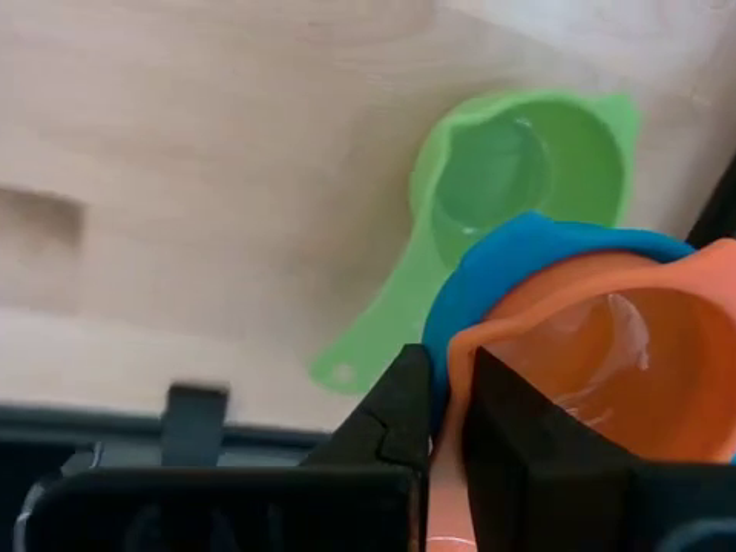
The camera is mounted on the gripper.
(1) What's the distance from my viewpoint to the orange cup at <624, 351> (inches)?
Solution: 4.7 inches
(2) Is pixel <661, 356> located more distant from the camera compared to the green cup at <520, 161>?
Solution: No
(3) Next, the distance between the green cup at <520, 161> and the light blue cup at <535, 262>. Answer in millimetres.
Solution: 106 millimetres
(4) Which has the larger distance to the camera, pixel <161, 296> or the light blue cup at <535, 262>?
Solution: Pixel <161, 296>
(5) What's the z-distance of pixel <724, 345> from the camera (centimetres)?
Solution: 10.2 centimetres
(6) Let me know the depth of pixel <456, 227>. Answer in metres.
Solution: 0.200 metres
